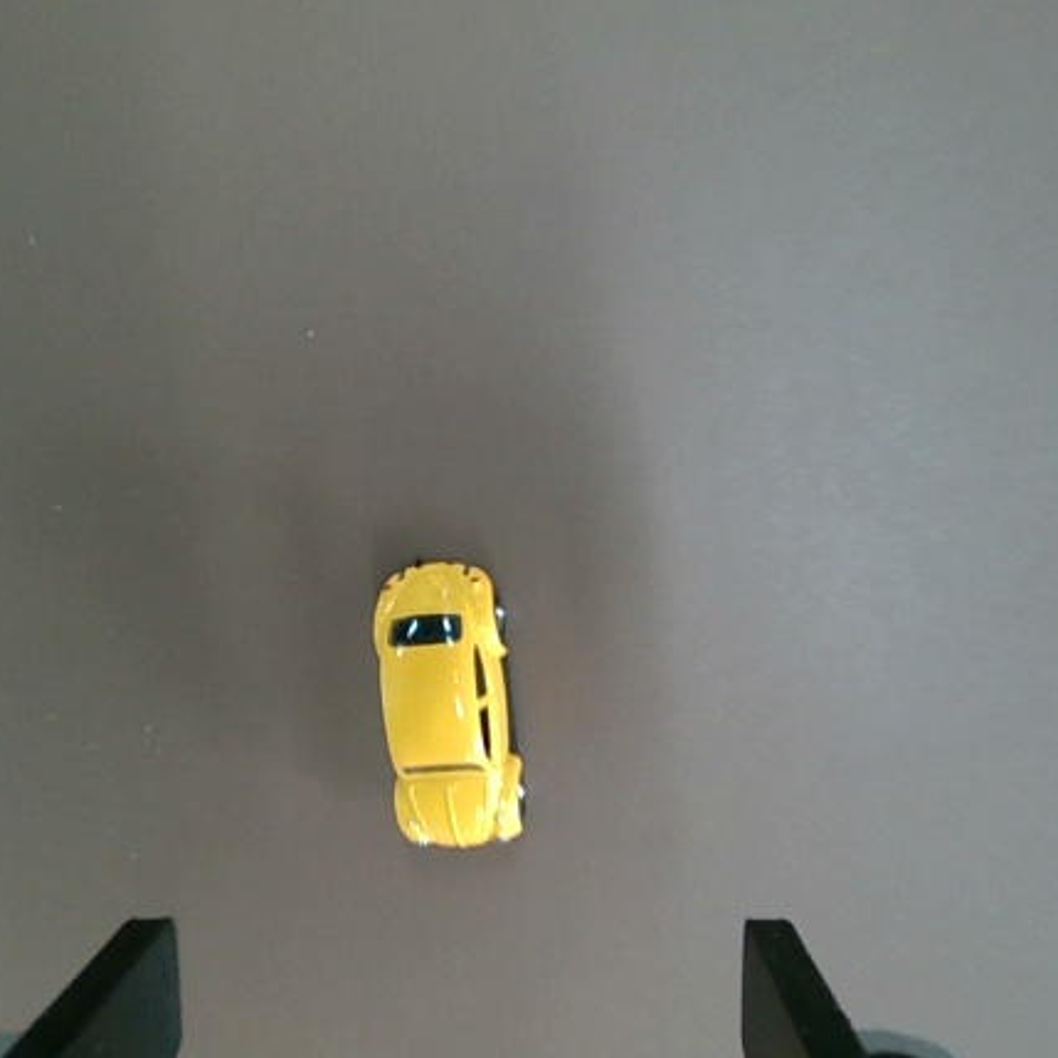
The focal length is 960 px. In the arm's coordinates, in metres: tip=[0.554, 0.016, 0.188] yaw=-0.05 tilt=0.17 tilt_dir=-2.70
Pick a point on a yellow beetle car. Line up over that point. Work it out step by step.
Yellow beetle car: pixel (435, 615)
Where the gripper would land: (576, 651)
Gap right in the picture ≈ -0.046 m
Gap up in the picture ≈ 0.020 m
Picture right, in the arm's axes = (cos(yaw), sin(yaw)) = (cos(-0.05), sin(-0.05)) = (0.999, -0.050)
Picture up, in the arm's axes = (-sin(yaw), cos(yaw)) = (0.050, 0.999)
Move = gap right × picture right + gap up × picture up = -0.046 × (0.999, -0.050) + 0.020 × (0.050, 0.999) = (-0.045, 0.022) m
Target = tip + move = (0.554, 0.016) + (-0.045, 0.022) = (0.509, 0.038) m
Length of the move = √((-0.045)² + 0.022²) = 0.050 m
Lined up already (within 0.02 m)? 0.050 ≥ 0.02, so no
